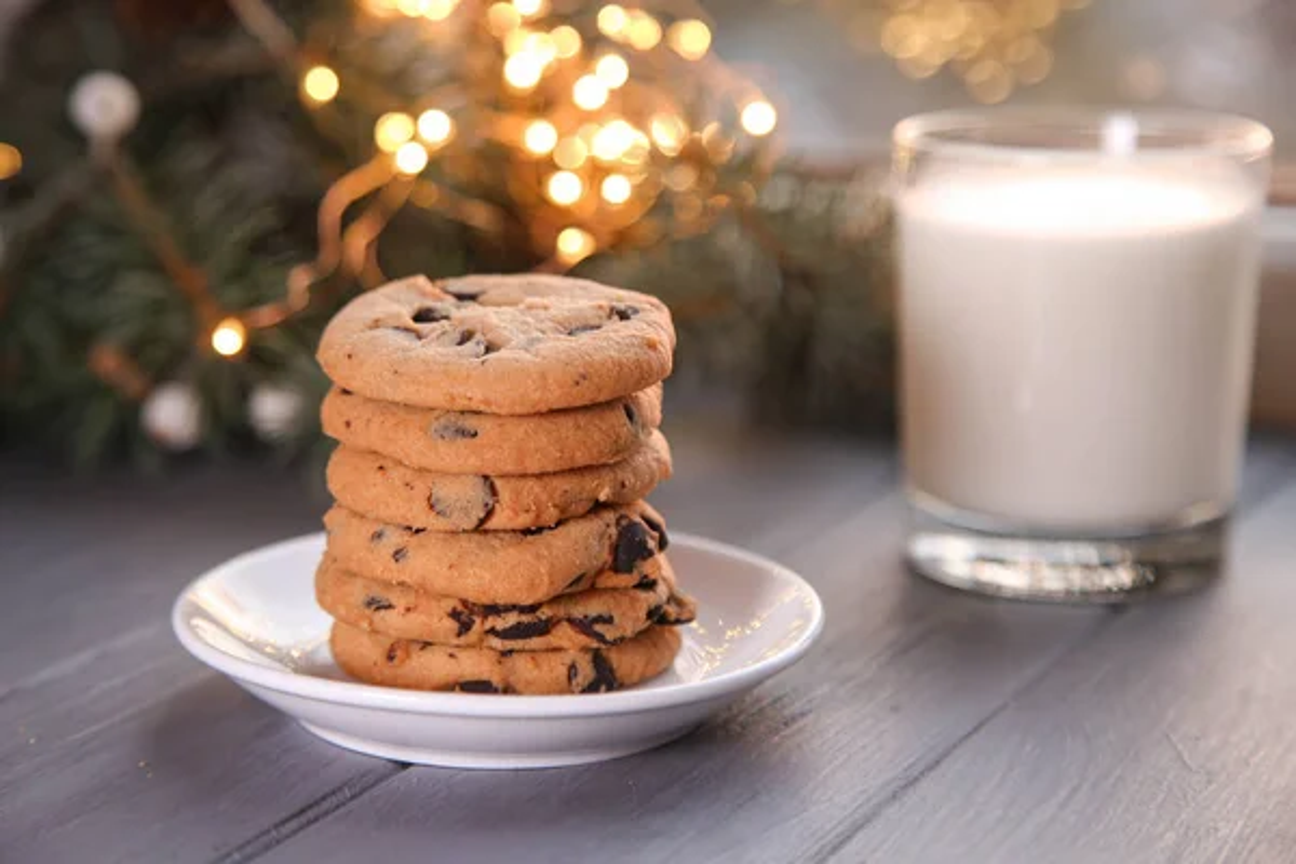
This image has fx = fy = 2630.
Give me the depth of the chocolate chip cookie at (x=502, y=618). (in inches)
~18.5 inches.

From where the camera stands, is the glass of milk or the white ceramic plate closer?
The white ceramic plate.

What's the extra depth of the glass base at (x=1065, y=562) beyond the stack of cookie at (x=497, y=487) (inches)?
~4.3 inches.

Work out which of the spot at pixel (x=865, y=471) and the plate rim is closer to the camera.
The plate rim.

